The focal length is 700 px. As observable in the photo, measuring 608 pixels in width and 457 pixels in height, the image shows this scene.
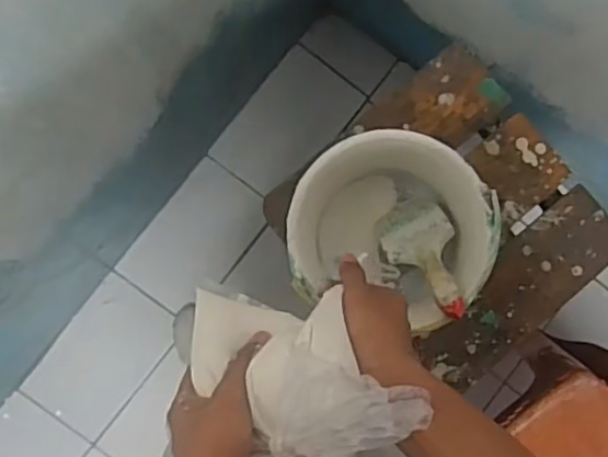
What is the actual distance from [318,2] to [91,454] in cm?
98.0

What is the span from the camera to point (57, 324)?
4.648ft

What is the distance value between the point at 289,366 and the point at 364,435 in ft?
0.241

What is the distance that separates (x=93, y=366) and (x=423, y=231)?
974 mm

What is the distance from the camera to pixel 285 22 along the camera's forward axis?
4.398 ft

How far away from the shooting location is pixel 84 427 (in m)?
1.456

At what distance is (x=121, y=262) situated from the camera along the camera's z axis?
1.465m

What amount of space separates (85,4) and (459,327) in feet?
1.649

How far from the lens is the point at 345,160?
0.638m

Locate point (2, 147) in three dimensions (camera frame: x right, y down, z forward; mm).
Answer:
(-311, -84, 819)

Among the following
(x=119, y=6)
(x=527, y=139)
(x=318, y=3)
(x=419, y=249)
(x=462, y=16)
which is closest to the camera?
(x=419, y=249)

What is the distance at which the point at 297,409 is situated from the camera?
0.434m

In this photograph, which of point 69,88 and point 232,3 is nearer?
point 69,88

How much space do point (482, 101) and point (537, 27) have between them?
232 mm

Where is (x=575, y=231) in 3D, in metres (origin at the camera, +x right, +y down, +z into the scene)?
(0.296, 0.003, 0.727)

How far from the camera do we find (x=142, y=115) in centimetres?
110.2

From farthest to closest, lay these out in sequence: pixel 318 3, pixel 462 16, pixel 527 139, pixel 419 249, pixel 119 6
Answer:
pixel 318 3 → pixel 462 16 → pixel 119 6 → pixel 527 139 → pixel 419 249

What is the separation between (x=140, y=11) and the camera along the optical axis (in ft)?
2.844

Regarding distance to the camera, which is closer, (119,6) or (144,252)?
(119,6)

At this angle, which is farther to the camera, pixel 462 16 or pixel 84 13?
pixel 462 16

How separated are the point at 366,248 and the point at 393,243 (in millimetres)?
39

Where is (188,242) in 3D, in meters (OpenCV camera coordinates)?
(-0.218, 0.030, 1.458)

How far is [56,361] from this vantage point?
4.774 ft
